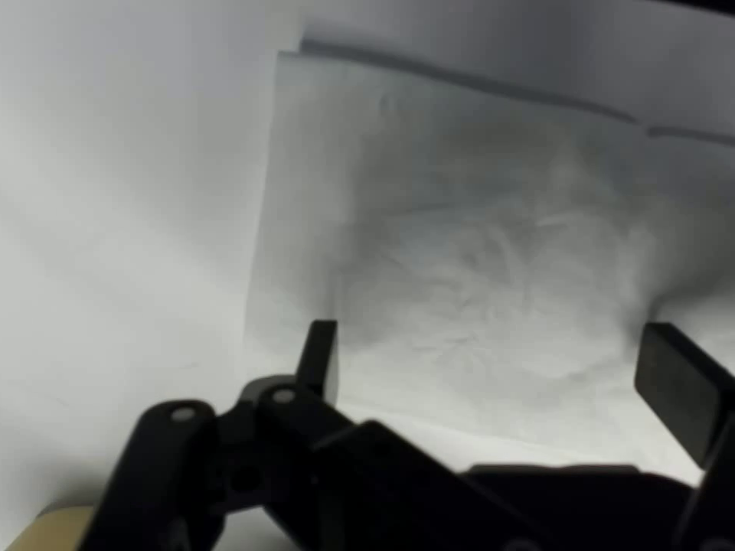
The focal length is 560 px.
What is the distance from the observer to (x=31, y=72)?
16.2 centimetres

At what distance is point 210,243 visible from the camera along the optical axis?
0.177 metres

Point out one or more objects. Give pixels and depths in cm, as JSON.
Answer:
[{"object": "napkin", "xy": [482, 260], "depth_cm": 16.4}]

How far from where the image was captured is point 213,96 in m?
0.157

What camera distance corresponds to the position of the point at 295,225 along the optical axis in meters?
0.169

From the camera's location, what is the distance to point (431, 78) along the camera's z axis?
0.478 feet

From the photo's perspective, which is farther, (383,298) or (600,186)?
(383,298)

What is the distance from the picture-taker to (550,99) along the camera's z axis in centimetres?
14.3

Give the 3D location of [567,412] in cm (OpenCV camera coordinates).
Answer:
(6.5, 4.4, 18.1)

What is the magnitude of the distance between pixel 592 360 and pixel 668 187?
5.6 cm

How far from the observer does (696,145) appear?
0.466 feet

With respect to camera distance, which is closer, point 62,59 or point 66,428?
point 62,59

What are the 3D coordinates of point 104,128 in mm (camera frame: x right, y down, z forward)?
(-76, -43, 166)

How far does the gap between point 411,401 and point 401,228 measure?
0.202 ft

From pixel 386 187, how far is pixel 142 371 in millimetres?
113

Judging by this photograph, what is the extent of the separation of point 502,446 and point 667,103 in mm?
117

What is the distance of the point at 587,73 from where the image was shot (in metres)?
0.139
